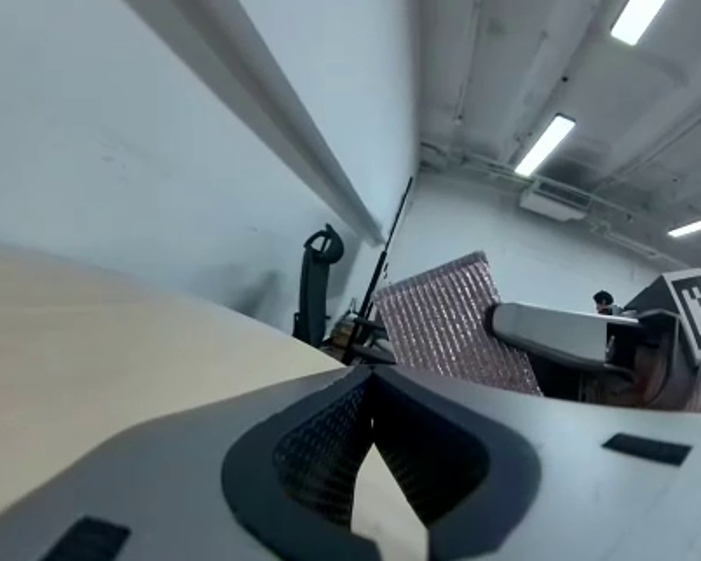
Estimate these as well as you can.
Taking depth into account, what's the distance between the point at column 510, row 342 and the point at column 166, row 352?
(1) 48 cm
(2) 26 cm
1
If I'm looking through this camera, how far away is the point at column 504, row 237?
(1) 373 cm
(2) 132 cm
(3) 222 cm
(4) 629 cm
1
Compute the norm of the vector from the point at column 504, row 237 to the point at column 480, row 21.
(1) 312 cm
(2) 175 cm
1
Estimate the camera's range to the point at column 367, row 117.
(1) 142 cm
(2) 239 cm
1
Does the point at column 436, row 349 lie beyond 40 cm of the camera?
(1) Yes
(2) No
2
